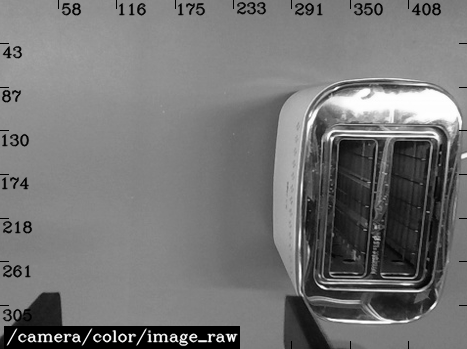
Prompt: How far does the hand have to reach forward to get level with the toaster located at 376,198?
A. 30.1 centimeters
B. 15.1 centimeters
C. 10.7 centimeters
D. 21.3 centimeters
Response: D

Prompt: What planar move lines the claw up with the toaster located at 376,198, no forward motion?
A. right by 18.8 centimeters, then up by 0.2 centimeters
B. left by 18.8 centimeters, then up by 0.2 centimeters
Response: A

